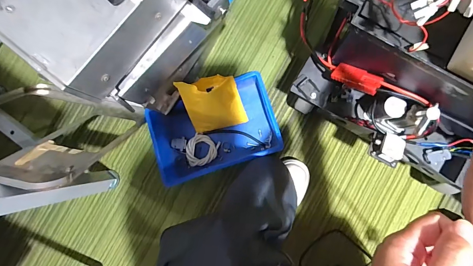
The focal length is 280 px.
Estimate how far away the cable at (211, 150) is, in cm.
72.4
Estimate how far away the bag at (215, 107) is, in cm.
67.4
